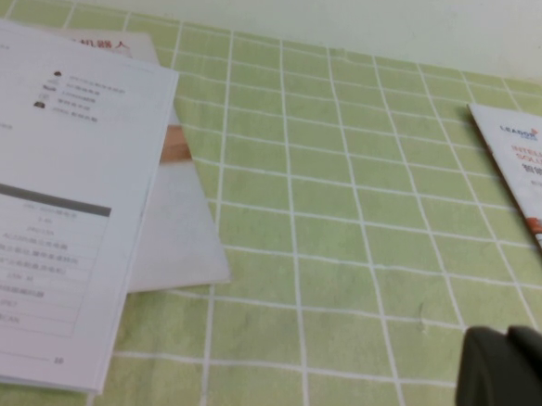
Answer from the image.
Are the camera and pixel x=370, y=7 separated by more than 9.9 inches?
Yep
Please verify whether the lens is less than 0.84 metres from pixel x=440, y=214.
Yep
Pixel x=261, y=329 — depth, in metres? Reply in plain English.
Seen from the camera, pixel x=261, y=329 lies at a depth of 0.300 metres.
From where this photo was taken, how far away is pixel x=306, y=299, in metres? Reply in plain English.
The camera is separated from pixel x=306, y=299 by 0.323 metres.
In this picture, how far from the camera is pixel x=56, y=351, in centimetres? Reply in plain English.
The range from the camera to pixel x=56, y=351 is 25.3 centimetres.
